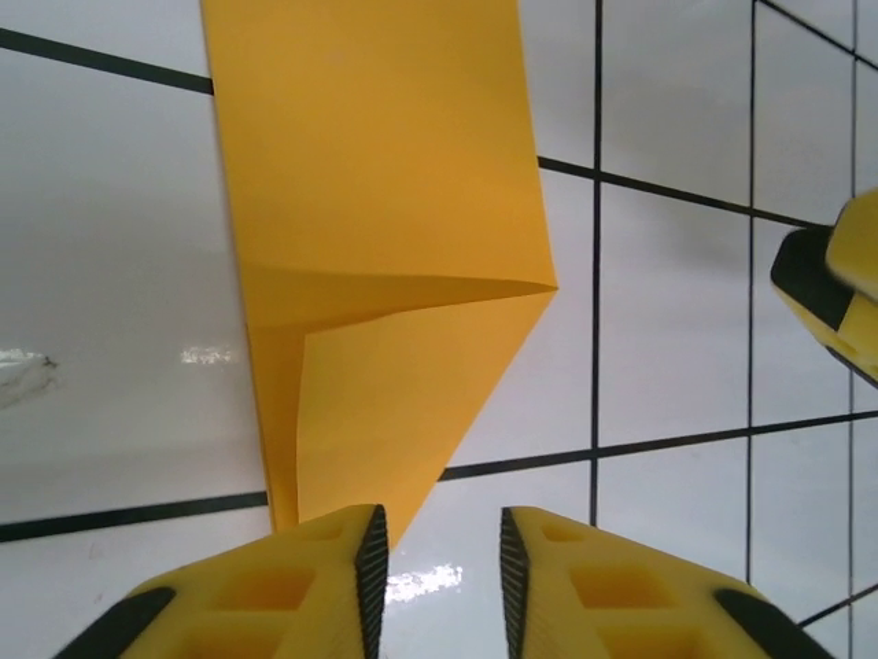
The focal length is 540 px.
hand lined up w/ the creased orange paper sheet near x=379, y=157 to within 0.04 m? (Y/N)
N

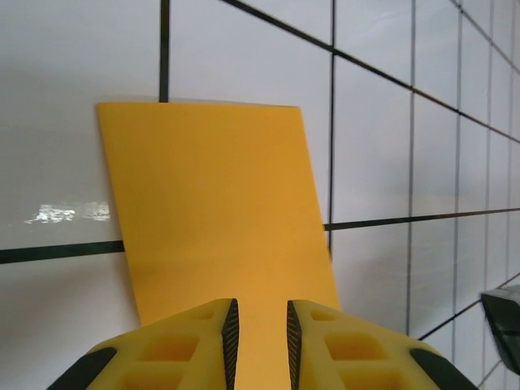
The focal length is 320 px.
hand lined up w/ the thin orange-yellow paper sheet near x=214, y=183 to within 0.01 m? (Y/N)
N

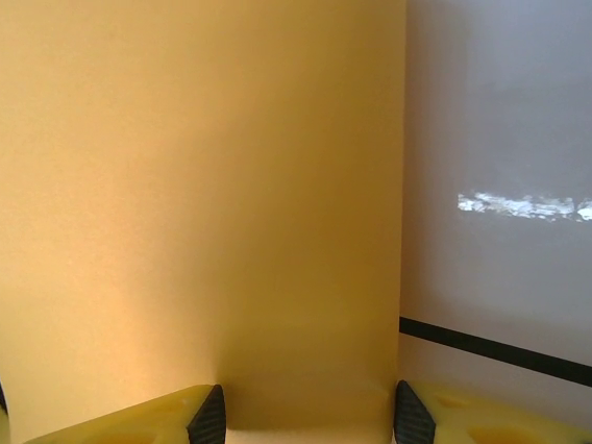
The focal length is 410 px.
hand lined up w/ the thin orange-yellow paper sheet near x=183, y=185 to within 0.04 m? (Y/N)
N

